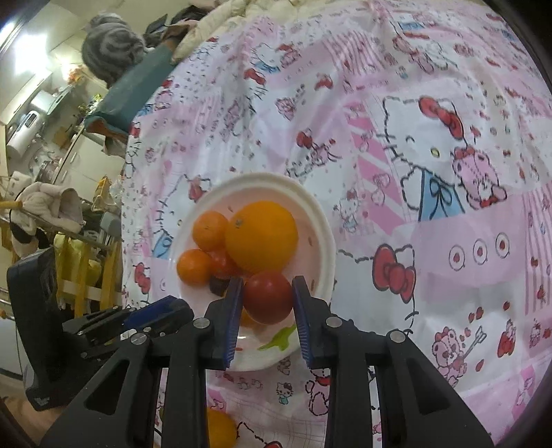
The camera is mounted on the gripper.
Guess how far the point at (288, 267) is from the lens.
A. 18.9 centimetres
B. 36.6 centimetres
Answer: A. 18.9 centimetres
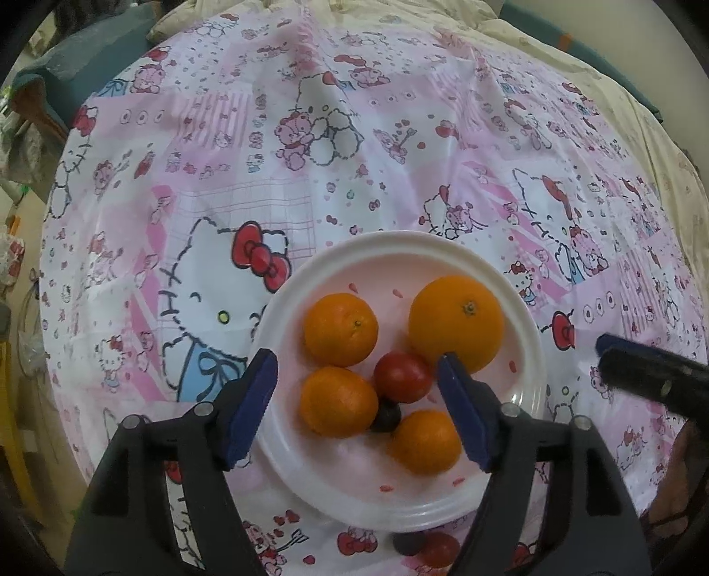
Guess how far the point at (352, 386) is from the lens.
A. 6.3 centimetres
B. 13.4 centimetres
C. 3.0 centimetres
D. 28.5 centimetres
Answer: B. 13.4 centimetres
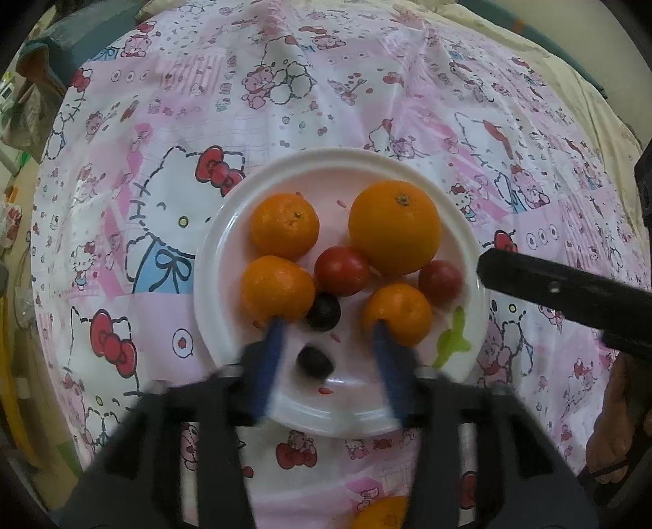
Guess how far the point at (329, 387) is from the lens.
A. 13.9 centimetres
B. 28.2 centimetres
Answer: A. 13.9 centimetres
